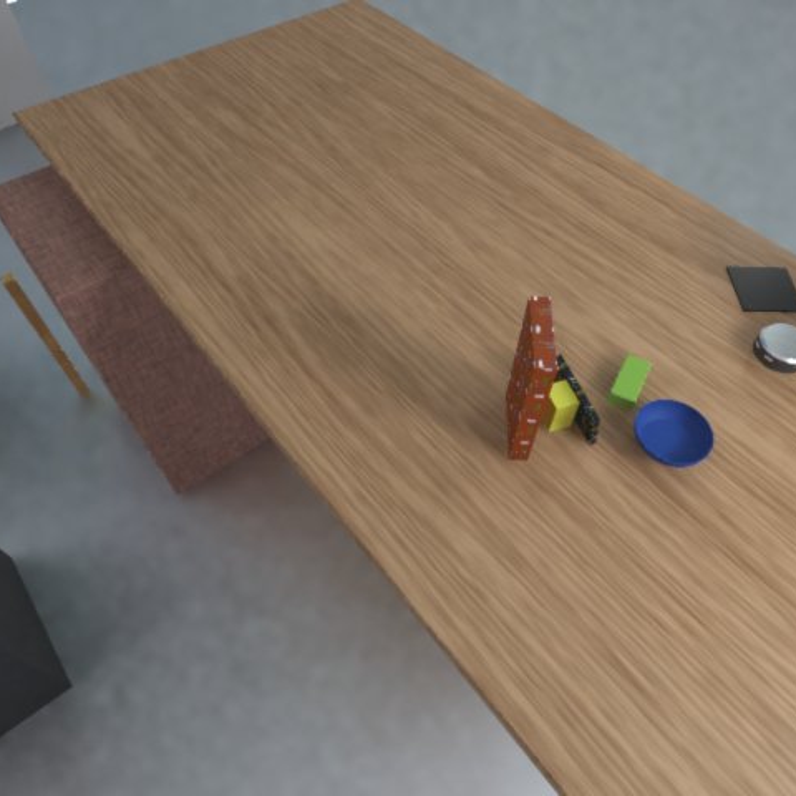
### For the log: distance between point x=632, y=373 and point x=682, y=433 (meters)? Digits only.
0.116

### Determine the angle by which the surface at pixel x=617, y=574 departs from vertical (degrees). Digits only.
90

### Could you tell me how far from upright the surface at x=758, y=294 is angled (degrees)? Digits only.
90

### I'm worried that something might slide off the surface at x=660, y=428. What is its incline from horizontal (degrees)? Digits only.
1

